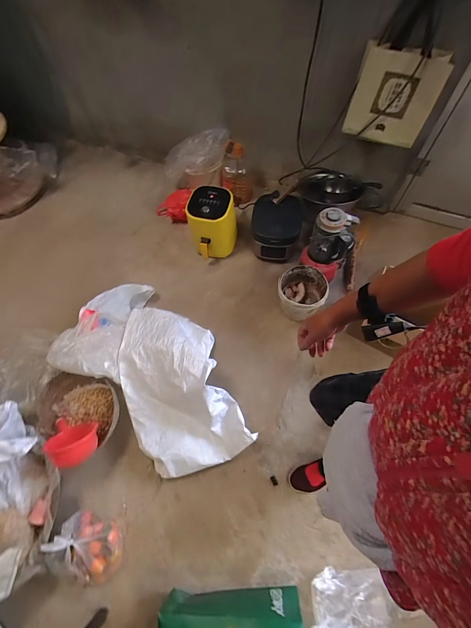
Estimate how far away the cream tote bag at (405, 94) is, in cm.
110.7
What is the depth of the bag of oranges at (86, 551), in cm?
101.3
